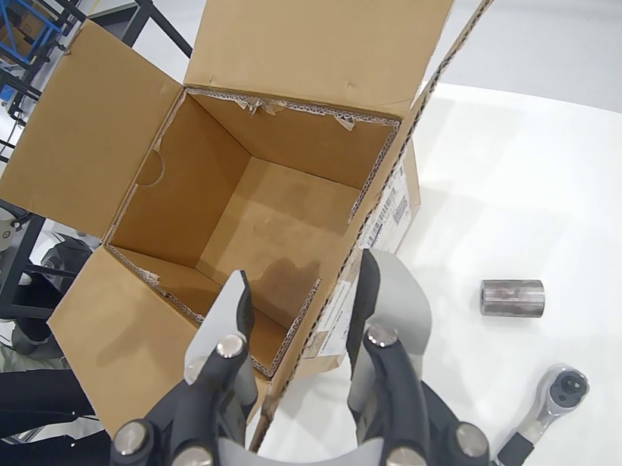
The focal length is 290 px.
Knock the dark stain into the short metal cylinder at 512,299: which way does the short metal cylinder at 512,299 go on camera, right or left?
Right.
Which of the short metal cylinder at 512,299 or the dark stain would a ball rolled straight from the camera at constant speed hit first, if aimed at each in turn?
The short metal cylinder.
Would it be a mistake to say the short metal cylinder at 512,299 is farther from the camera than the dark stain?
Yes.
If this photo were rotated 90 degrees counterclockwise, would the short metal cylinder at 512,299 be above or below the dark stain?
Above.
